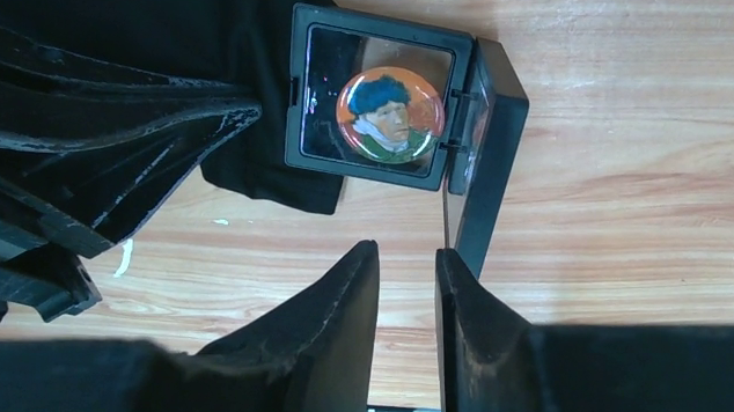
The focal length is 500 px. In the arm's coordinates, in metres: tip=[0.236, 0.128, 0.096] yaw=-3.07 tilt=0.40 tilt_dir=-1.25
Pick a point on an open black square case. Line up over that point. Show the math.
Open black square case: at (309, 92)
Going straight down, the gripper lands at: (428, 157)
Gap right in the image ≈ -0.047 m
Gap up in the image ≈ 0.028 m
Image right, in the arm's axes = (cos(yaw), sin(yaw)) = (cos(-3.07), sin(-3.07)) = (-0.997, -0.072)
Image up, in the arm's axes = (-sin(yaw), cos(yaw)) = (0.072, -0.997)
Move = gap right * image right + gap up * image up = -0.047 * (-0.997, -0.072) + 0.028 * (0.072, -0.997) = (0.049, -0.025) m
New position = tip + move = (0.236, 0.128) + (0.049, -0.025) = (0.285, 0.103) m
Length of the move = sqrt(0.049^2 + (-0.025)^2) = 0.055 m
Lined up before the move (within 0.02 m)? 0.055 >= 0.02, so no
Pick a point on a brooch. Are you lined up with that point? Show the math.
Brooch: at (390, 115)
Going straight down, the gripper lands at: (428, 157)
Gap right in the image ≈ -0.015 m
Gap up in the image ≈ 0.020 m
Image right, in the arm's axes = (cos(yaw), sin(yaw)) = (cos(-3.07), sin(-3.07)) = (-0.997, -0.072)
Image up, in the arm's axes = (-sin(yaw), cos(yaw)) = (0.072, -0.997)
Move = gap right * image right + gap up * image up = -0.015 * (-0.997, -0.072) + 0.020 * (0.072, -0.997) = (0.016, -0.019) m
New position = tip + move = (0.236, 0.128) + (0.016, -0.019) = (0.252, 0.109) m
Length of the move = sqrt(0.016^2 + (-0.019)^2) = 0.025 m
Lined up (within 0.02 m)? 0.025 >= 0.02, so no
